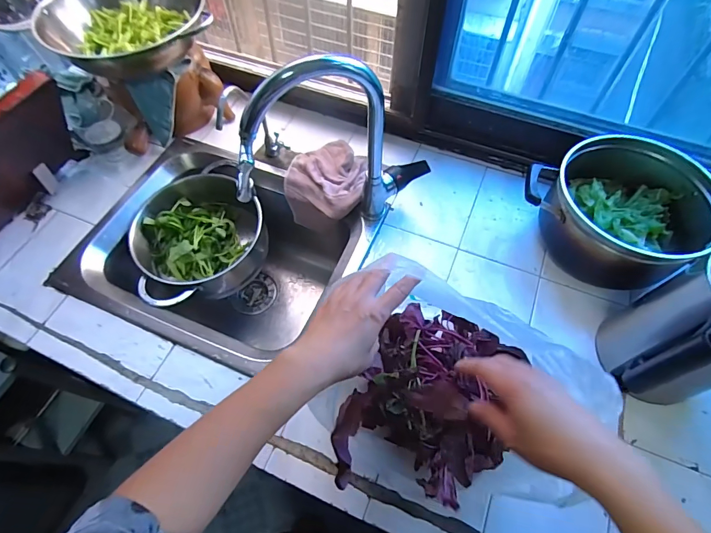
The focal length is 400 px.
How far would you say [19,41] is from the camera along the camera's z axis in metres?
0.759

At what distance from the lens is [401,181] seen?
719 millimetres

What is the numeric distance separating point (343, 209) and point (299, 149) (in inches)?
9.31

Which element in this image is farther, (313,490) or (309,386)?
(313,490)

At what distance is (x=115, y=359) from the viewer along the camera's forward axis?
0.633m

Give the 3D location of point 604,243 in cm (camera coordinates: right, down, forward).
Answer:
(36.8, -3.4, 59.0)

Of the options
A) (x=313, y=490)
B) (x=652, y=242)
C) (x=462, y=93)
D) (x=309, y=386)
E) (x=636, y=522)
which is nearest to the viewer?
(x=636, y=522)

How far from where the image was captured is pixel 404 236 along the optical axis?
0.748 meters

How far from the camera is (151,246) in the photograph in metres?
0.811

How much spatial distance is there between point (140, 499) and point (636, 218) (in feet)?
2.546

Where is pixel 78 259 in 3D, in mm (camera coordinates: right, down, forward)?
(-490, -12, 706)

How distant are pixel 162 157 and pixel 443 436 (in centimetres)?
75.6

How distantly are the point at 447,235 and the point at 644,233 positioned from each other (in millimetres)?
315

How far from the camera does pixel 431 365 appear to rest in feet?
1.761

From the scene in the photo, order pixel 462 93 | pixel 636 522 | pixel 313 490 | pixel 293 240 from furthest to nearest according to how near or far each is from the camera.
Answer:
pixel 293 240 > pixel 462 93 > pixel 313 490 > pixel 636 522

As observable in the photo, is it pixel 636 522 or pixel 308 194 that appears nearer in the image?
pixel 636 522

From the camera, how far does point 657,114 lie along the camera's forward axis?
2.326 feet

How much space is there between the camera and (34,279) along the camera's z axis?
0.694 metres

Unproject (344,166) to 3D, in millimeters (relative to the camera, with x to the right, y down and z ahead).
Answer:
(-22, -204, 813)

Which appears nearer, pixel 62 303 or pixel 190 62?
pixel 62 303

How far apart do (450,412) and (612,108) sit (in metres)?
0.665

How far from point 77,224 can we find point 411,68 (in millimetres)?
688

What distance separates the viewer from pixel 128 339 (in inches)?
25.39
